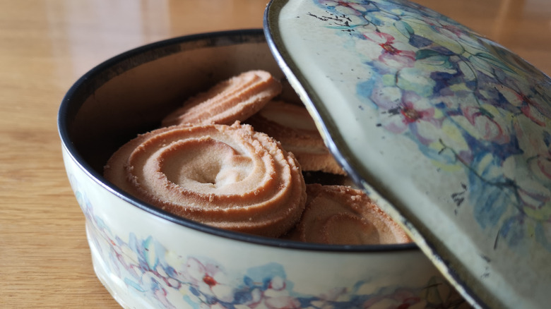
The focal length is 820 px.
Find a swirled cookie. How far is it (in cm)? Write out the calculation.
Location: (214, 177)
Opposite edges: (111, 157), (304, 195)
Span in the image = √((304 - 111)² + (195 - 157)²) = 197 px
Physical span ≈ 6.7 cm
Distance from the camera = focal length × physical span / span in the image = 820 × 6.7 / 197 = 27.9 cm
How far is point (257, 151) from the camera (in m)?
0.290
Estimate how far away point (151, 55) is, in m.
0.343
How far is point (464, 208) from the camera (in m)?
0.223
